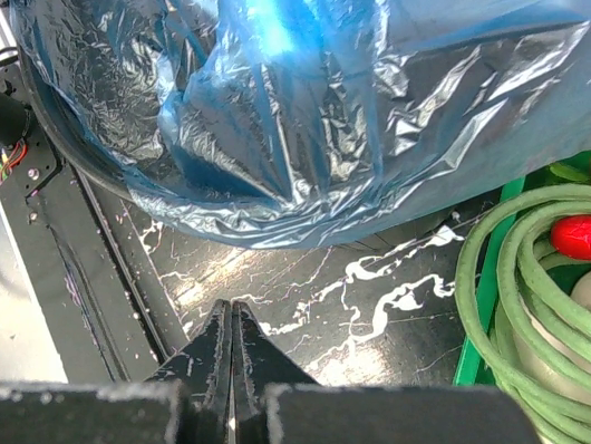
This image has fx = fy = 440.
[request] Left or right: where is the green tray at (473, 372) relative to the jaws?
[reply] Right.
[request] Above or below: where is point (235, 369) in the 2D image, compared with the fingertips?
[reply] Below.
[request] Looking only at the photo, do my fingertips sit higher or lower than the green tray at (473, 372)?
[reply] Higher.
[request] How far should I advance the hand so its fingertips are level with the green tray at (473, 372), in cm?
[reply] Roughly 4.5cm.
